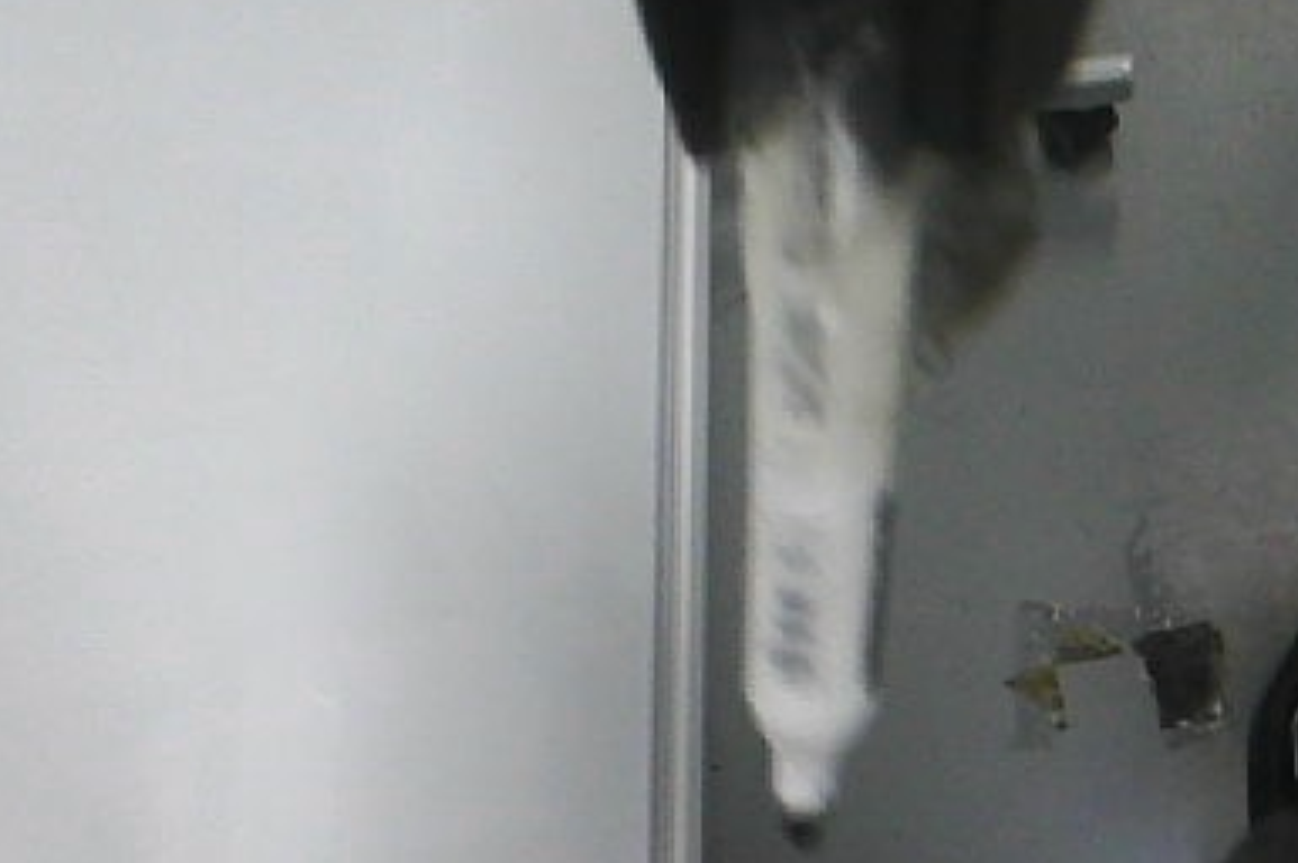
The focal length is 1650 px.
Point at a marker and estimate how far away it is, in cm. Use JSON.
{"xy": [827, 227], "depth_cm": 14.3}
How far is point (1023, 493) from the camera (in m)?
1.187
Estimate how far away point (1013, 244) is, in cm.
16.4
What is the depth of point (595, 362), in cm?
43.3
